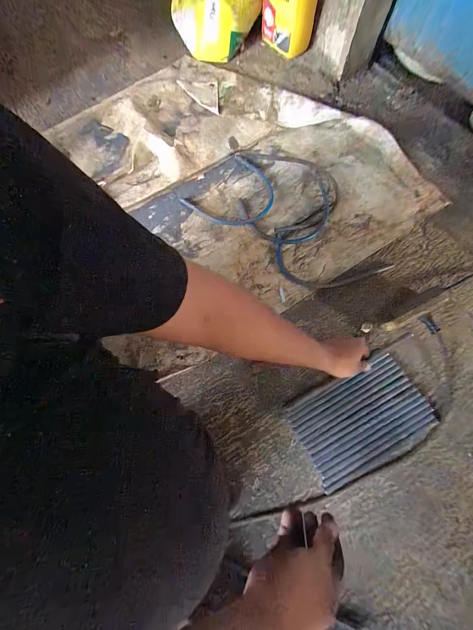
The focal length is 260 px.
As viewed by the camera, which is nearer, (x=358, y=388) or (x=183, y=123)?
(x=358, y=388)

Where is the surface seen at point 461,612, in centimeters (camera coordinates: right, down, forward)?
(39.4, 52.3, 45.2)

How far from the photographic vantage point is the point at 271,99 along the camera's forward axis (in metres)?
0.831

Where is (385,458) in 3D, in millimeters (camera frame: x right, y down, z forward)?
(304, 292, 528)

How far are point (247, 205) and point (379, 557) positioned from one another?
0.838m

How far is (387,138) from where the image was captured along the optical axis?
0.779 metres

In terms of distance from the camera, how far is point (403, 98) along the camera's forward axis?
883 millimetres

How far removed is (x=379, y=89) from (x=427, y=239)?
1.981ft

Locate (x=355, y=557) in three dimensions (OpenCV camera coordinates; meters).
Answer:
(0.221, 0.448, 0.477)

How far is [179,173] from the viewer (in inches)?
30.12

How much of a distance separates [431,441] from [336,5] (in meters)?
1.200

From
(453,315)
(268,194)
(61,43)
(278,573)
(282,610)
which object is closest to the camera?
(282,610)

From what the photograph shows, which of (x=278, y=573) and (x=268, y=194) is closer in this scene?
(x=278, y=573)

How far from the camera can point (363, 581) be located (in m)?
0.467

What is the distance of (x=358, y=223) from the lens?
0.707m

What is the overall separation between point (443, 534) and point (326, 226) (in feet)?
2.303

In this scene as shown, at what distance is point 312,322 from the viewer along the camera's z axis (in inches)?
25.39

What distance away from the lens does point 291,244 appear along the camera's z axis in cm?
69.1

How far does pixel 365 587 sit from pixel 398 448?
0.810 feet

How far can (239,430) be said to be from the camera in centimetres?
56.4

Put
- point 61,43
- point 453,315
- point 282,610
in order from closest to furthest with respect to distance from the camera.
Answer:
point 282,610 → point 453,315 → point 61,43

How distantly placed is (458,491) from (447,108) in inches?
42.61

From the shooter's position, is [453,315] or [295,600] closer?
[295,600]
